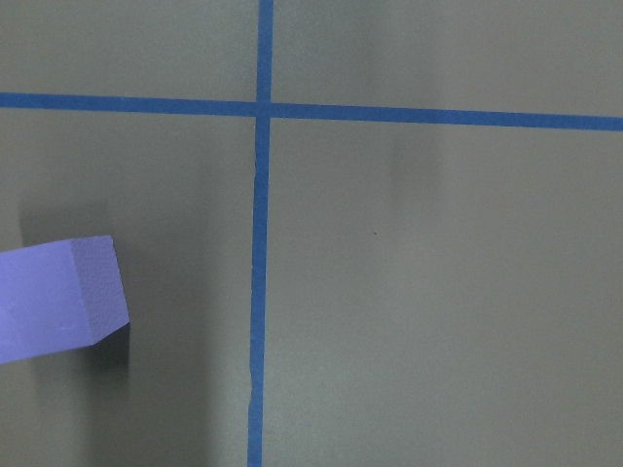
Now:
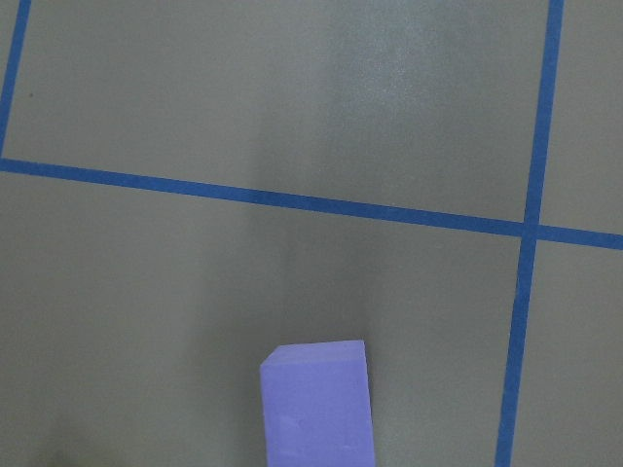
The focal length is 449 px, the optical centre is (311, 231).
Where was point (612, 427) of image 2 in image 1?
[353, 285]
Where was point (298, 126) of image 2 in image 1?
[14, 21]
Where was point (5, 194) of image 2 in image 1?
out of view
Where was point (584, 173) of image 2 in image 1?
[308, 49]
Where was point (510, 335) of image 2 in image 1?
[254, 212]
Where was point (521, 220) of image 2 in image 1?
[253, 100]
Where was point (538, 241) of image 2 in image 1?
[271, 119]
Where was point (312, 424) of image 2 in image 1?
[24, 312]
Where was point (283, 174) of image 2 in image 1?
[5, 74]
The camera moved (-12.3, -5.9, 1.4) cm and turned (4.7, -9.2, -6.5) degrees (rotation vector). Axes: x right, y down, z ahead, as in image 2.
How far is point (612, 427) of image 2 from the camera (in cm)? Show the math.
In image 1: (353, 285)
Lens distortion: small
Corrected for the turn = (353, 285) rotated by (-4.7, 9.2, 6.5) degrees = (420, 334)
Parallax in x = 420 - 612 = -192 px
Pixels from centre = 420 - 311 = 109 px
Depth = (focal length · move right - pixels from centre · move ahead) / parallax = (449 · (-12.3) - 109 · 1.4) / (-192) = (-5522.7 - 152.6) / (-192) = -5675.3 / (-192) = 29.6 cm
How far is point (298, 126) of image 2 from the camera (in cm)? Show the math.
In image 1: (14, 21)
Lens distortion: small
Corrected for the turn = (14, 21) rotated by (-4.7, 9.2, 6.5) degrees = (136, 54)
Parallax in x = 136 - 298 = -162 px
Pixels from centre = 136 - 311 = -175 px
Depth = (focal length · move right - pixels from centre · move ahead) / parallax = (449 · (-12.3) - (-175) · 1.4) / (-162) = (-5522.7 - (-245)) / (-162) = -5277.7 / (-162) = 32.6 cm
